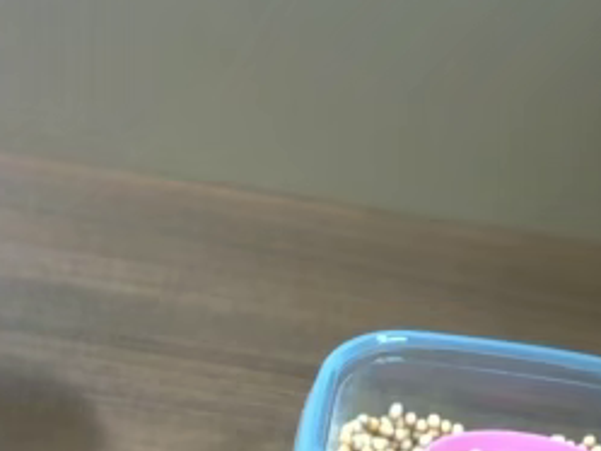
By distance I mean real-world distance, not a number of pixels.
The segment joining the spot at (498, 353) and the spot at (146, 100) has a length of 15 inches.
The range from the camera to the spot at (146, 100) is 25 inches.
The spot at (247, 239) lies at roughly 22 inches from the camera.
